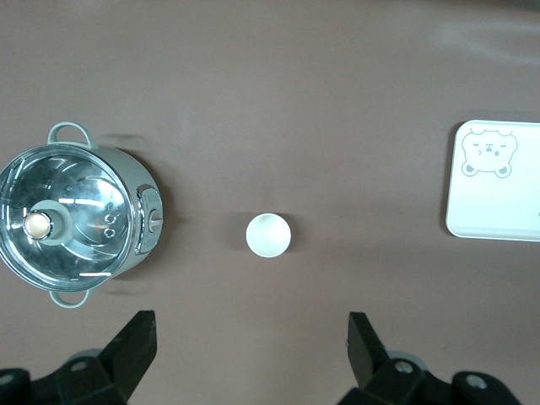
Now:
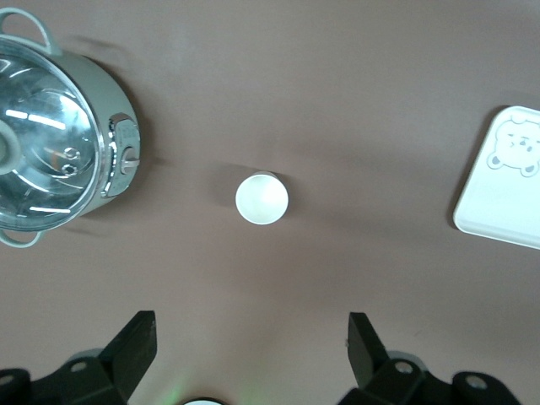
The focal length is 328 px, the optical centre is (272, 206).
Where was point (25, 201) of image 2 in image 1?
[75, 268]
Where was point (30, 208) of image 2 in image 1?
[79, 274]
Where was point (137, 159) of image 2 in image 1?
[161, 218]
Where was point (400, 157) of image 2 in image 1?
[383, 181]
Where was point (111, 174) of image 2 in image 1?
[141, 235]
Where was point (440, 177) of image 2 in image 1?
[424, 192]
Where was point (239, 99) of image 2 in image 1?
[238, 158]
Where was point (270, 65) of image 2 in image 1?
[258, 127]
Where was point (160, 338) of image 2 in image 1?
[199, 387]
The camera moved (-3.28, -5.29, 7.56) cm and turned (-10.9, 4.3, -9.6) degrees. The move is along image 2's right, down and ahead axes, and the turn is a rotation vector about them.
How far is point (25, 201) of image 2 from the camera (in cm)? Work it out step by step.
In image 1: (75, 268)
Lens distortion: small
Without the rotation = (75, 268) rotated by (10.9, -4.3, 9.6) degrees = (39, 170)
Shift in y = 170 − 201 = -31 px
Pixels from centre = 170 − 206 = -36 px
Depth = (focal length × move down − pixels from centre × move ahead) ÷ shift = (328 × (-5.29) − (-36) × 7.56) ÷ (-31) = (-1735.12 − (-272.16)) ÷ (-31) = -1462.96 ÷ (-31) = 47.2 cm
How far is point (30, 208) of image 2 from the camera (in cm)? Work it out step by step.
In image 1: (79, 274)
Lens distortion: small
Without the rotation = (79, 274) rotated by (10.9, -4.3, 9.6) degrees = (43, 176)
Shift in y = 176 − 208 = -32 px
Pixels from centre = 176 − 206 = -30 px
Depth = (focal length × move down − pixels from centre × move ahead) ÷ shift = (328 × (-5.29) − (-30) × 7.56) ÷ (-32) = (-1735.12 − (-226.8)) ÷ (-32) = -1508.32 ÷ (-32) = 47.1 cm
